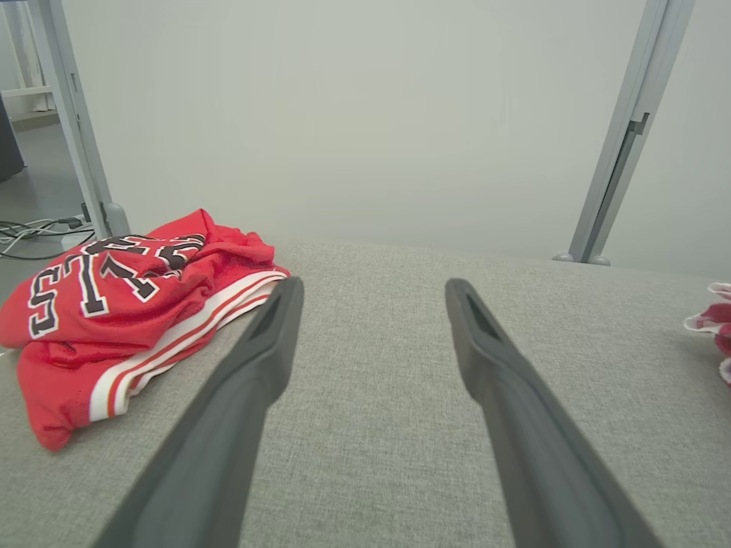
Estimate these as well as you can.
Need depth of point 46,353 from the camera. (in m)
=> Approximately 0.221 meters.
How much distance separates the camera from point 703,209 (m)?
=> I'd say 0.597 meters.
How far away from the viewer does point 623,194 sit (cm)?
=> It's about 61.5 centimeters away.
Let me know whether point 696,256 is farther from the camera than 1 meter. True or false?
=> False
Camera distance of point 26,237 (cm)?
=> It's about 115.7 centimeters away.
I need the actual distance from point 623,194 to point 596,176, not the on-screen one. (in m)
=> Around 0.062 meters, point to point.
